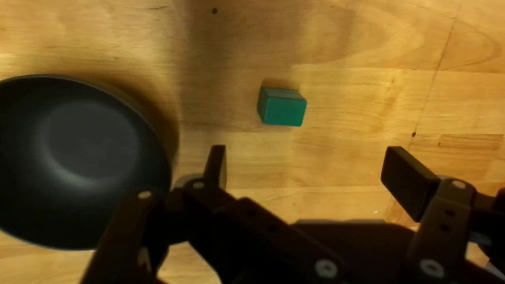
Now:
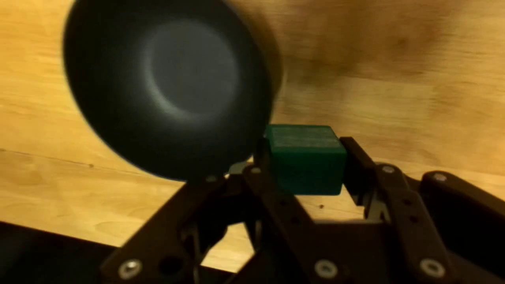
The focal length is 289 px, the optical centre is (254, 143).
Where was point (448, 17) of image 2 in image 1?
[293, 86]
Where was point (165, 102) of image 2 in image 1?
[65, 173]
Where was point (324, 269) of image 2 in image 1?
on the gripper
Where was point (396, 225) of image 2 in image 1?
on the gripper
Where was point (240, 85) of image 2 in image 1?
[142, 149]
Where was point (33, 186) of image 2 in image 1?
out of view
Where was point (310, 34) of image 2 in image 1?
[197, 103]
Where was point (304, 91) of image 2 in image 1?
[199, 146]
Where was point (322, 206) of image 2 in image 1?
hidden
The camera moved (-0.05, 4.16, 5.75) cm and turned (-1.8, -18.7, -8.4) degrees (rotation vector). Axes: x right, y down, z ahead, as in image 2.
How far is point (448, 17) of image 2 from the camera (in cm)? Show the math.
In image 1: (293, 86)
Lens distortion: small
Without the rotation = (293, 86) rotated by (1.8, 18.7, 8.4) degrees = (408, 84)
Parallax in y = 84 - 17 = 67 px
Pixels from centre = 84 - 143 = -59 px
Depth = (focal length · move down - pixels from centre · move ahead) / parallax = (289 · 4.16 - (-59) · 5.75) / 67 = (1202.24 - (-339.25)) / 67 = 1541.49 / 67 = 23.0 cm
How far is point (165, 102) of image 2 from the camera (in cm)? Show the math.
In image 1: (65, 173)
Lens distortion: small
Without the rotation = (65, 173) rotated by (1.8, 18.7, 8.4) degrees = (178, 143)
Parallax in y = 143 - 102 = 41 px
Pixels from centre = 143 - 143 = 0 px
Depth = (focal length · move down - pixels from centre · move ahead) / parallax = (289 · 4.16 - 0 · 5.75) / 41 = (1202.24 - 0) / 41 = 1202.24 / 41 = 29.3 cm
